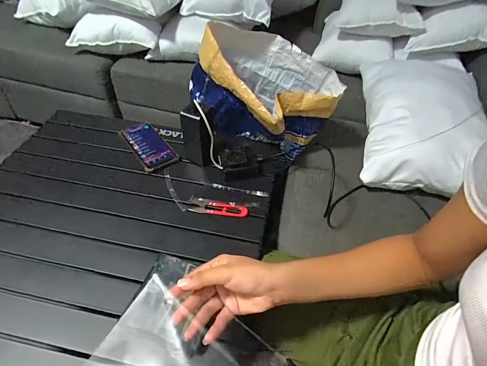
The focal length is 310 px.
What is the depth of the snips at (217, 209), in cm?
61.7
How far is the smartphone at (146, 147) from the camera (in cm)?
73.4
